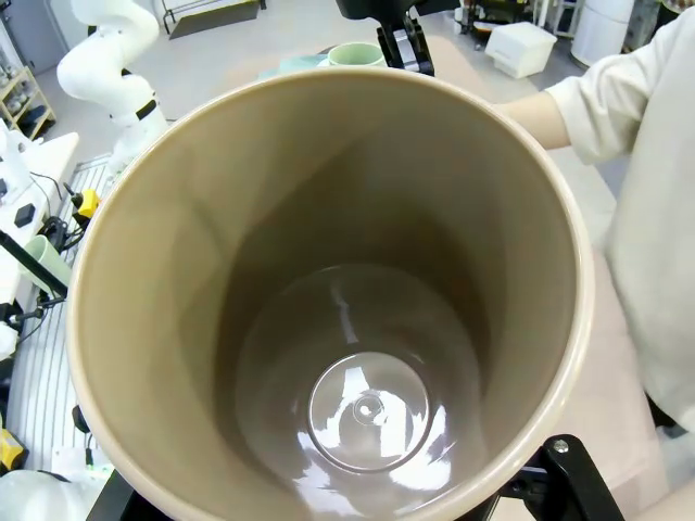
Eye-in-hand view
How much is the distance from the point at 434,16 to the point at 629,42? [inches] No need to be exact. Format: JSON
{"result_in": 70}

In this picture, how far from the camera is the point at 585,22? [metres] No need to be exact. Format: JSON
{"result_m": 2.09}

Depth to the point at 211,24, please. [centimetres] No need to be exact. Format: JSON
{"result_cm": 314}

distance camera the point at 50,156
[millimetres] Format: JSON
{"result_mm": 896}

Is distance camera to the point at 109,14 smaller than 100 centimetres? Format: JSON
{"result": true}

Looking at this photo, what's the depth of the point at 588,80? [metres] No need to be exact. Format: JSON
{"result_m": 0.39}

